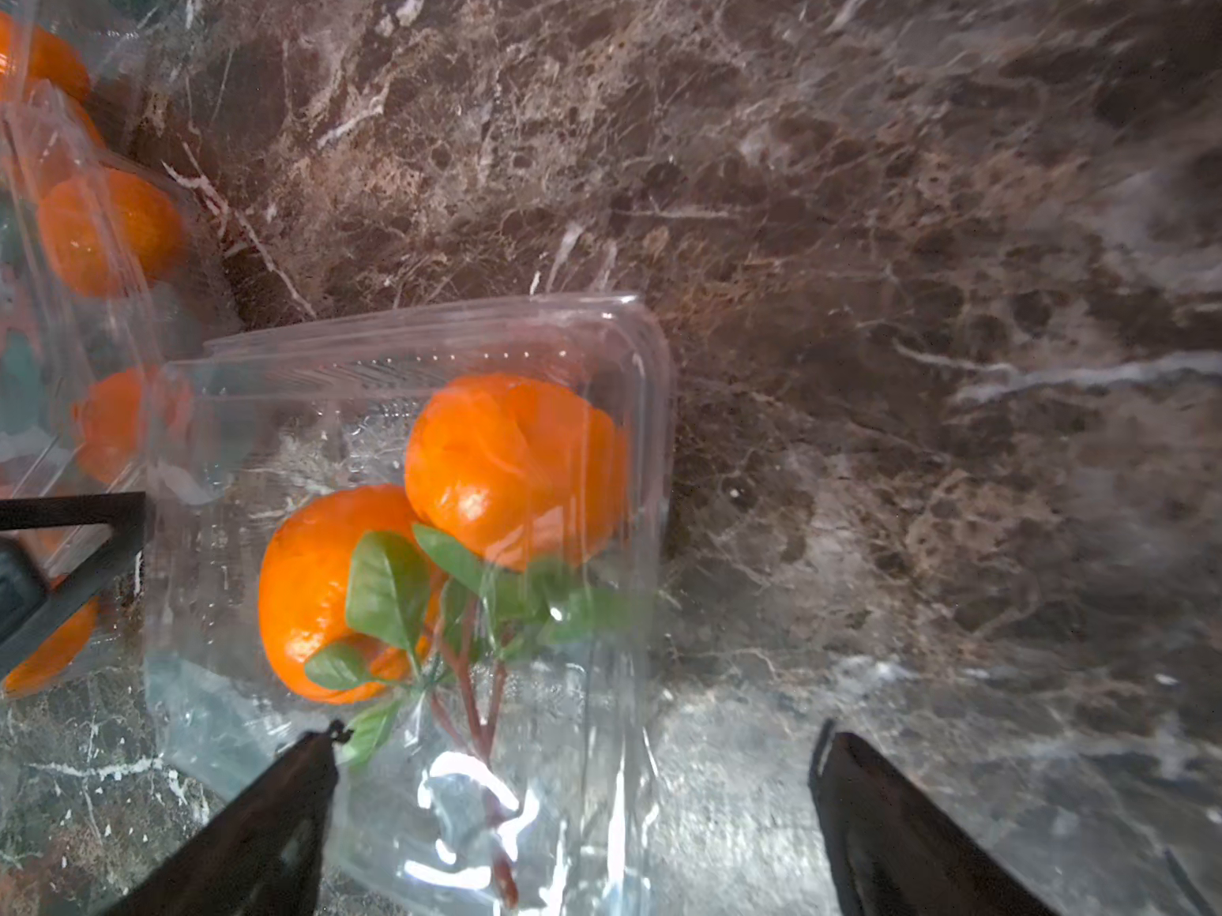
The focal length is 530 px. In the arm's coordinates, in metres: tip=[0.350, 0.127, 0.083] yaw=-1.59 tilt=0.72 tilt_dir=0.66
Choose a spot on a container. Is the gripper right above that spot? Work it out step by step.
Container: pixel (305, 440)
Going straight down, the gripper lands at: (696, 652)
Error right in the picture: about -0.177 m
Error up in the picture: about 0.067 m
Picture right, in the arm's axes = (cos(yaw), sin(yaw)) = (cos(-1.59), sin(-1.59)) = (-0.019, -1.000)
Picture up, in the arm's axes = (-sin(yaw), cos(yaw)) = (1.000, -0.019)
Move = error right * picture right + error up * picture up = -0.177 * (-0.019, -1.000) + 0.067 * (1.000, -0.019) = (0.070, 0.176) m
Target = tip + move = (0.350, 0.127) + (0.070, 0.176) = (0.420, 0.303) m
Length of the move = sqrt(0.070^2 + 0.176^2) = 0.189 m
Lined up (within 0.02 m)? 0.189 >= 0.02, so no
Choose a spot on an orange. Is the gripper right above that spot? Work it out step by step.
Orange: pixel (147, 219)
Going straight down, the gripper lands at: (696, 652)
Error right in the picture: about -0.232 m
Error up in the picture: about 0.157 m
Picture right, in the arm's axes = (cos(yaw), sin(yaw)) = (cos(-1.59), sin(-1.59)) = (-0.019, -1.000)
Picture up, in the arm's axes = (-sin(yaw), cos(yaw)) = (1.000, -0.019)
Move = error right * picture right + error up * picture up = -0.232 * (-0.019, -1.000) + 0.157 * (1.000, -0.019) = (0.161, 0.229) m
Target = tip + move = (0.350, 0.127) + (0.161, 0.229) = (0.511, 0.356) m
Length of the move = sqrt(0.161^2 + 0.229^2) = 0.280 m
Lined up (within 0.02 m)? 0.280 >= 0.02, so no
